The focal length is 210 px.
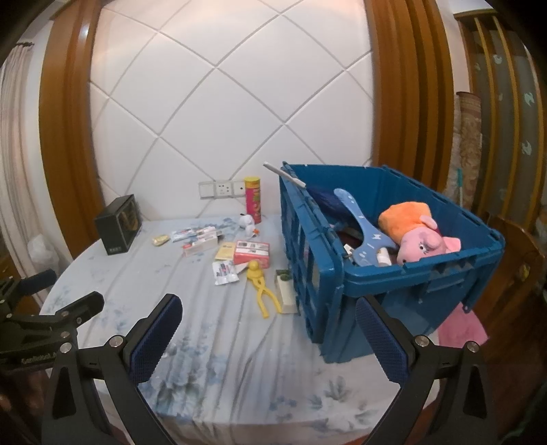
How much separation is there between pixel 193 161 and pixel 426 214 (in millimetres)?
925

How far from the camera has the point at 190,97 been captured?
29.63 inches

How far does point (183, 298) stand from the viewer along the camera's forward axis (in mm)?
547

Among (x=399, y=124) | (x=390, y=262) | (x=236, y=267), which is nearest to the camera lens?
(x=390, y=262)

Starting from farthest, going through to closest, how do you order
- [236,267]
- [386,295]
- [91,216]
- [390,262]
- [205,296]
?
[91,216]
[236,267]
[205,296]
[390,262]
[386,295]

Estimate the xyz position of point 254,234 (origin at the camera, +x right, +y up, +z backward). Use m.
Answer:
(-0.059, -0.007, -0.822)

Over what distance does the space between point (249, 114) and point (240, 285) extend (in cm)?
70.3

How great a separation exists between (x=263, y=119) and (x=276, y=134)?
0.087 meters

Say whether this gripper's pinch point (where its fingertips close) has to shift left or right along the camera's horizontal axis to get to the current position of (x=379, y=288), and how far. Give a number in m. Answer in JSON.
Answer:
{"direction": "right", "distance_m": 0.120}

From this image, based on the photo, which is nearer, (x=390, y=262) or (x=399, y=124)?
(x=390, y=262)

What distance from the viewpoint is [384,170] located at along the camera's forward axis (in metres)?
0.664

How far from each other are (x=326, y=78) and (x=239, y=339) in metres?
1.034

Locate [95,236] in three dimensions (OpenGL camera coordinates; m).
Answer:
(-1.009, -0.020, -0.919)

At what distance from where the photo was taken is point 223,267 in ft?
2.159

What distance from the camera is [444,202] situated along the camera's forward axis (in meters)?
0.390

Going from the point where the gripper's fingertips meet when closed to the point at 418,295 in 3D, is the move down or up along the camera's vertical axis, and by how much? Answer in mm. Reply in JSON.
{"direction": "down", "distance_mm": 54}

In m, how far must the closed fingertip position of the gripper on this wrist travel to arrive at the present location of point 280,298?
0.404

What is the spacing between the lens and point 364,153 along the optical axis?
0.912 m

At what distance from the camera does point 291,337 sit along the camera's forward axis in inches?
17.17

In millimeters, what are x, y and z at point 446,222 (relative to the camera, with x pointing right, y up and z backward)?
(437, 24, -383)

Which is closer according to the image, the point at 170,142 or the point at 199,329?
the point at 199,329

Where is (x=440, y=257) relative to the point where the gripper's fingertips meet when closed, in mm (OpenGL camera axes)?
(219, 4, -76)

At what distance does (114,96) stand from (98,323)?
102.8cm

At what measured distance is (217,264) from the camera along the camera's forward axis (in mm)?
672

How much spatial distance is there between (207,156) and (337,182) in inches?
23.11

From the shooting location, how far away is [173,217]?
1024 mm

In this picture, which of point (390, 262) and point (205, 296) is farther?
point (205, 296)
